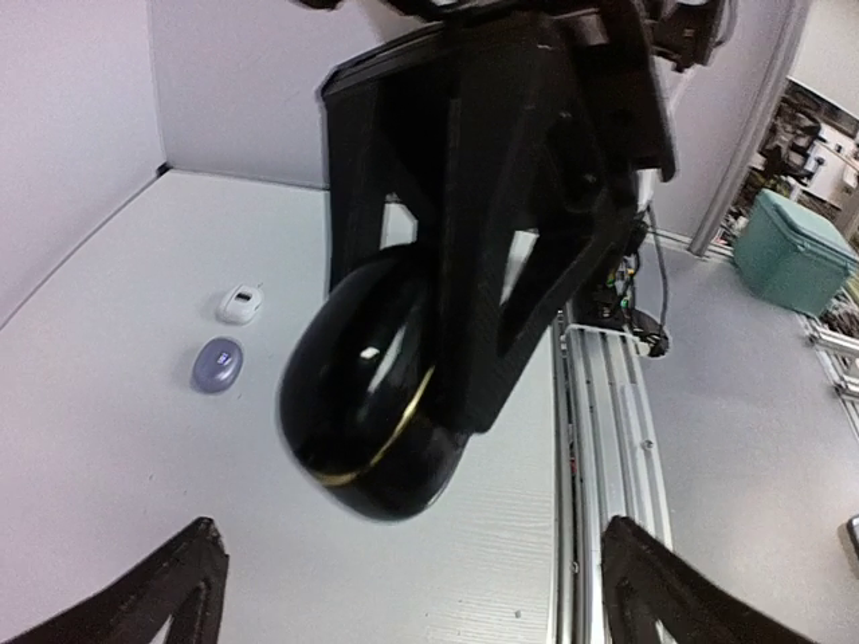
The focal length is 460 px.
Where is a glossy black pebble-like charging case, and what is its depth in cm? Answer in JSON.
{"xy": [369, 404], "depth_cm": 6.7}
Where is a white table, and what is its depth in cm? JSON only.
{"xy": [120, 442], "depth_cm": 37.1}
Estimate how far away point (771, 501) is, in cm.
38.8
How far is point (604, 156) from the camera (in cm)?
11.2
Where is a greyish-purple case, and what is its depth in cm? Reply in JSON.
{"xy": [216, 362], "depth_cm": 43.1}
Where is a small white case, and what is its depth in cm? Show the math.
Pixel: (240, 303)
Edges: (230, 324), (249, 286)
Size in pixels = √((249 - 230)² + (324 - 286)²) = 42 px
Actual size ≈ 5.0 cm
Distance from the camera = focal length × actual size / size in pixels = 460 × 5.0 / 42 = 54.8 cm
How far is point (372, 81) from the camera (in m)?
0.11
